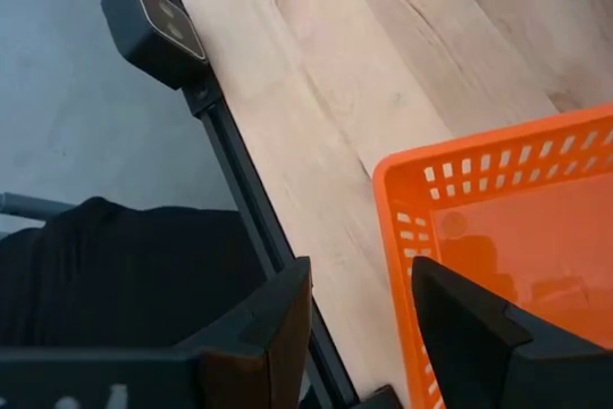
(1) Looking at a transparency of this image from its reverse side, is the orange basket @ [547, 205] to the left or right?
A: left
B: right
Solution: A
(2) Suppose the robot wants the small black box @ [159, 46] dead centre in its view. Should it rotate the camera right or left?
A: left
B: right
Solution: A
